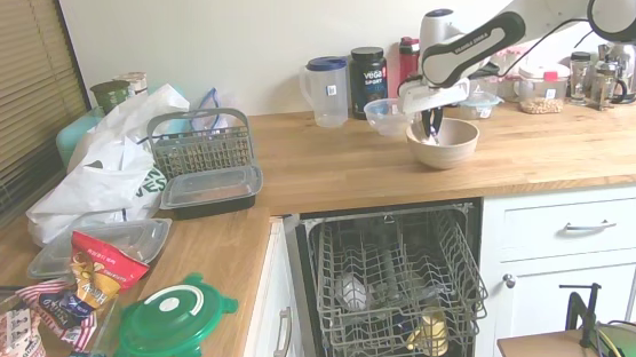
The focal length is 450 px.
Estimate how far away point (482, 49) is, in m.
0.897
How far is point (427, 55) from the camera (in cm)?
98.4
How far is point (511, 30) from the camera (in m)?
0.846
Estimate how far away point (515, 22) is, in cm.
84.0
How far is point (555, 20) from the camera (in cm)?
82.3
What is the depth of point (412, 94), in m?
1.133
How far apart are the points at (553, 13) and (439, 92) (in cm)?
39.8
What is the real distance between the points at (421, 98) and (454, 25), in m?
0.209
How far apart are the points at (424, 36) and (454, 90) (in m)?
0.190
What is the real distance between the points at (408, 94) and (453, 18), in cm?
21.1
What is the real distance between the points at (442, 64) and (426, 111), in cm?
24.9
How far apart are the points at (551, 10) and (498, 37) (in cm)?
10.4
